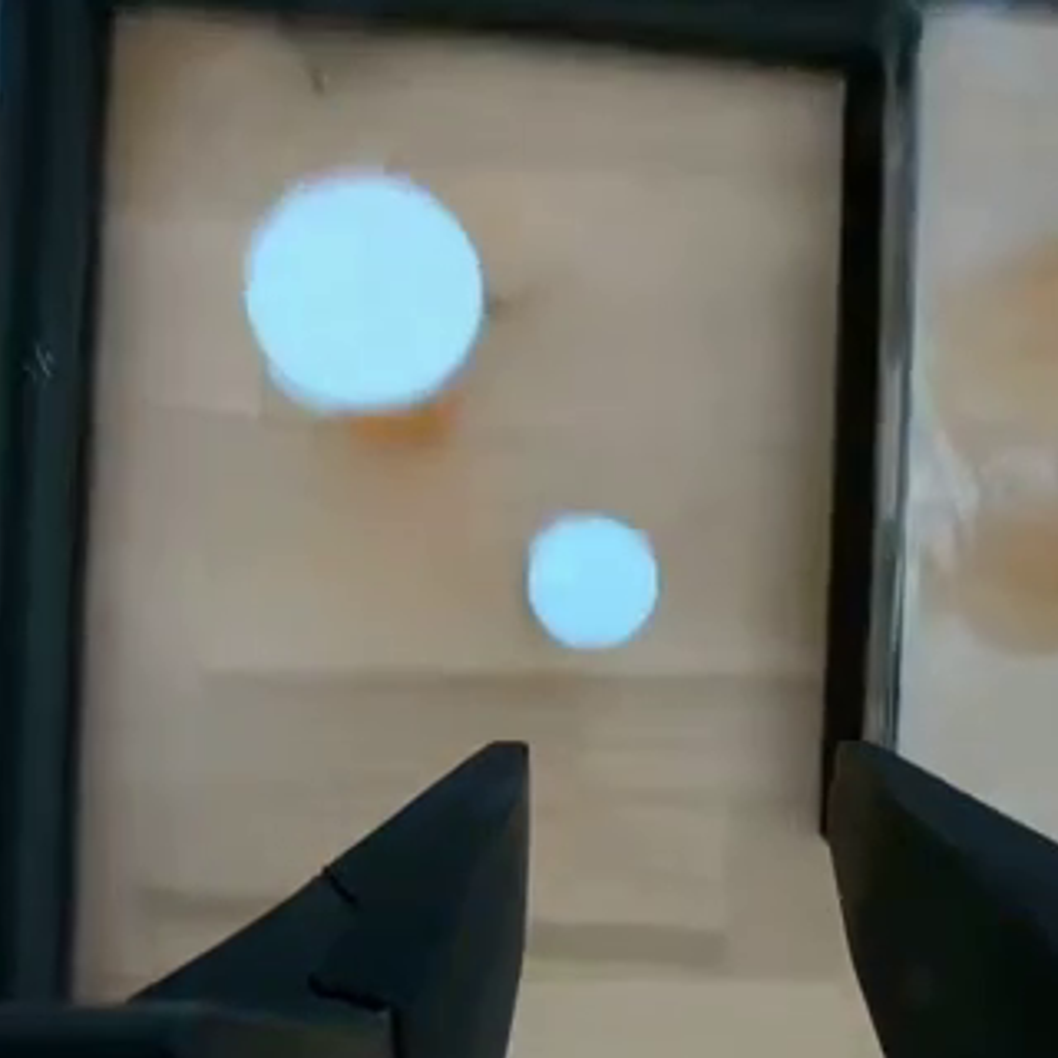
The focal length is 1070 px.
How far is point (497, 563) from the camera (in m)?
0.276
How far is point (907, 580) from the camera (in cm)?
24.3
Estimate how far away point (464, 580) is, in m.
0.275
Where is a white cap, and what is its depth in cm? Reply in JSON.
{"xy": [365, 285], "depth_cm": 20.5}
